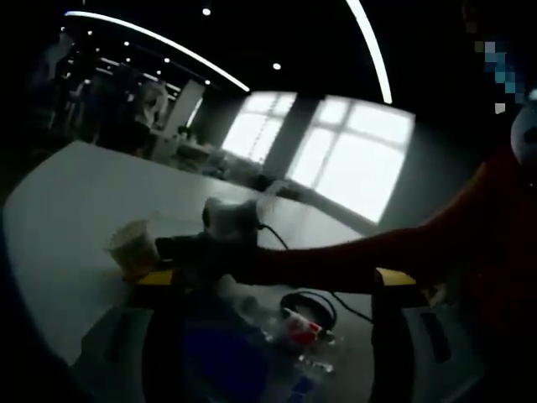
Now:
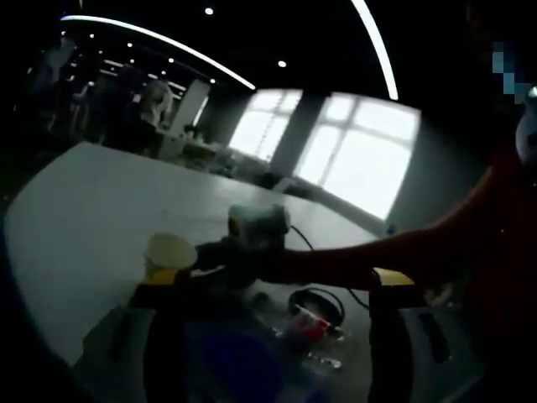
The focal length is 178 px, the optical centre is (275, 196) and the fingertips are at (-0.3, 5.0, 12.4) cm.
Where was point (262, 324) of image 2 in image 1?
[251, 328]
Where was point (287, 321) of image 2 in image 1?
[278, 325]
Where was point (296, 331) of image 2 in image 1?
[287, 335]
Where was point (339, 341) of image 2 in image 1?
[330, 345]
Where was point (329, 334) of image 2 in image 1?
[320, 338]
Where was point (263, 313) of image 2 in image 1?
[251, 316]
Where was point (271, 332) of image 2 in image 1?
[261, 335]
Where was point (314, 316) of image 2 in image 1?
[305, 320]
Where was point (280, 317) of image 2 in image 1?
[270, 321]
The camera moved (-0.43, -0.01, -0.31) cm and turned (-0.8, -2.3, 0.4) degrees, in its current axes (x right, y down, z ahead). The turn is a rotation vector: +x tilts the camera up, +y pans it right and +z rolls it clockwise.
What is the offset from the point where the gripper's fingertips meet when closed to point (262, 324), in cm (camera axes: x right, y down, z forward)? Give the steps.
Same point in image 1: (251, 328)
Lens distortion: too large to triangulate
Estimated depth ~ 21.3 cm
Right of the camera ~ -2.0 cm
Down from the camera ~ 18.8 cm
Offset = (right, down, depth) - fingertips = (-2.0, 18.8, 21.3) - (-0.3, 5.0, 12.4) = (-1.7, 13.8, 8.9) cm
Between the fingers? no
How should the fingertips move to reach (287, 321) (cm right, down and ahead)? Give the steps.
Same point in image 1: (278, 325)
Lens distortion: too large to triangulate
Estimated depth ~ 23.2 cm
Right of the camera ~ 1.9 cm
Down from the camera ~ 19.9 cm
Offset = (right, down, depth) - fingertips = (1.9, 19.9, 23.2) - (-0.3, 5.0, 12.4) = (2.2, 14.9, 10.8) cm
Between the fingers? no
